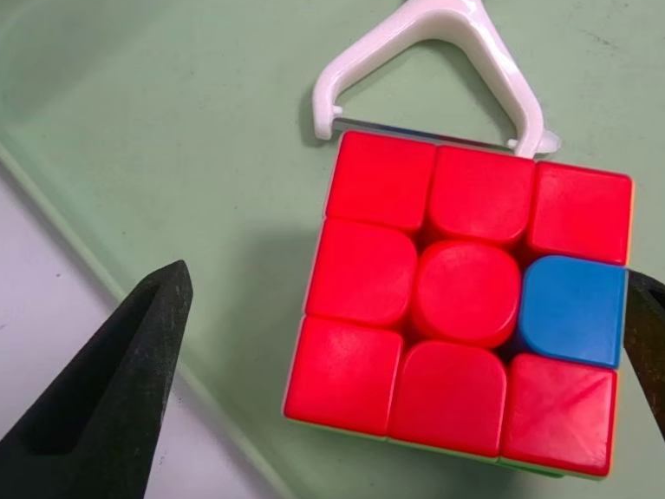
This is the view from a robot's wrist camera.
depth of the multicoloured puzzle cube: 0.095m
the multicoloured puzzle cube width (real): 0.054m
